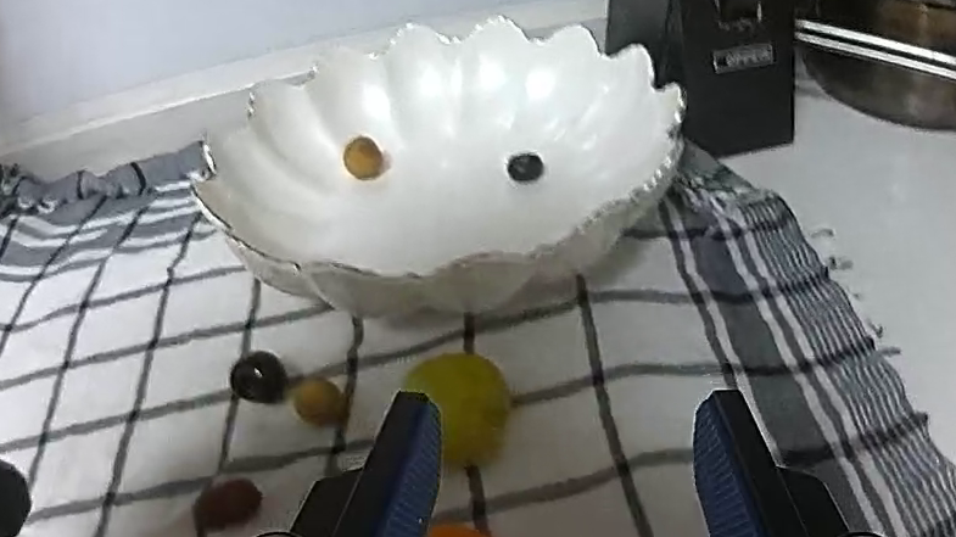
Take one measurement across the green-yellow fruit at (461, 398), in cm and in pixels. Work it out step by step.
Real size ≈ 4.6 cm
Opposite edges: (438, 355), (493, 455)
Size in the image = √((493 − 438)² + (455 − 355)²) = 114 px
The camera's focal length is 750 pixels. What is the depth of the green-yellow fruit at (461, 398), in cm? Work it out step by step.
Distance = focal length × real size ÷ size in the image = 750 × 4.6 ÷ 114 = 30.3 cm
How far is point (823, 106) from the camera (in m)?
0.547
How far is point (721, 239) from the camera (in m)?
0.421
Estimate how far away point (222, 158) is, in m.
0.420
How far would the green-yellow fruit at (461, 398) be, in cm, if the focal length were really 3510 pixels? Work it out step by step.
Distance = focal length × real size ÷ size in the image = 3510 × 4.6 ÷ 114 = 141.6 cm
